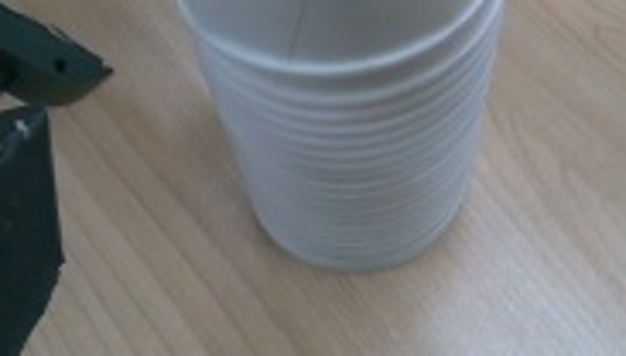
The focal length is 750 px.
**Compute the depth of the spot at pixel [497, 124] in camera coordinates. Use cm. Number only.**
25.1

**Is the spot at pixel [162, 138] less than 50 centimetres away from where the picture was taken? Answer yes or no.**
yes

**Is it the spot at pixel [374, 241] or the spot at pixel [343, 176] that's farther from the camera?**
spot at pixel [374, 241]

